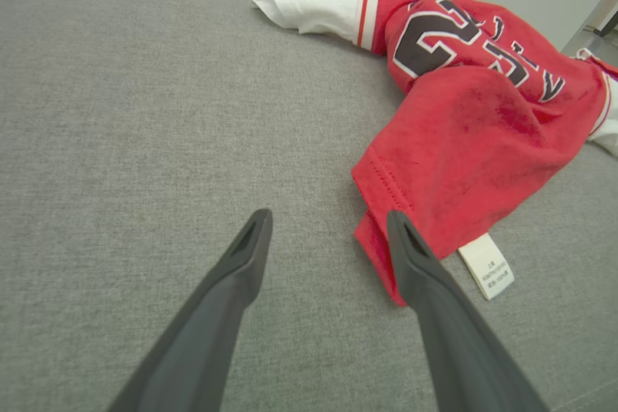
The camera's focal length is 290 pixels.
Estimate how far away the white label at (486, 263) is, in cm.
15.2
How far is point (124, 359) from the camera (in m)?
0.10
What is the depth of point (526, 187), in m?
0.19
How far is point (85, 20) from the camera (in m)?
0.21
